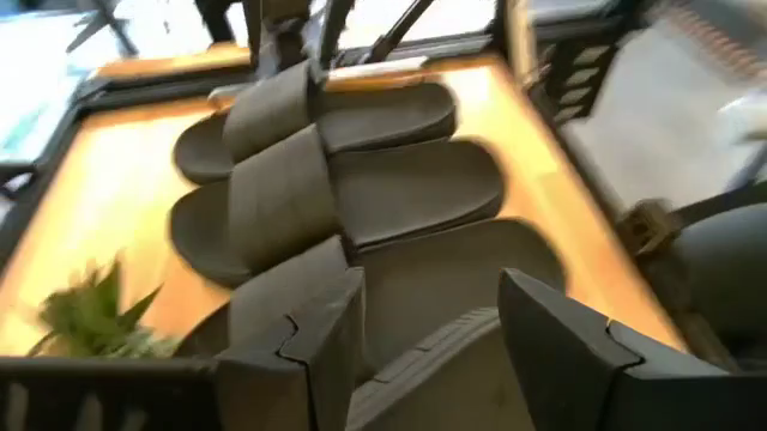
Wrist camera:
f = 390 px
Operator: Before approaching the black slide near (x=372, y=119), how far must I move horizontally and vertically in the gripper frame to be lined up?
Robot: 2.4 cm left, then 2.3 cm up
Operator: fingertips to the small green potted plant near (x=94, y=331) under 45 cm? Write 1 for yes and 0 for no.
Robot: 1
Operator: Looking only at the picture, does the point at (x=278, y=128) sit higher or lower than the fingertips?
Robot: higher
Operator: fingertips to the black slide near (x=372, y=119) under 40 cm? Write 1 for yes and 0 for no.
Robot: 1
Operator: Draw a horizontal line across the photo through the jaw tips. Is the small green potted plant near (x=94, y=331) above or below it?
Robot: below
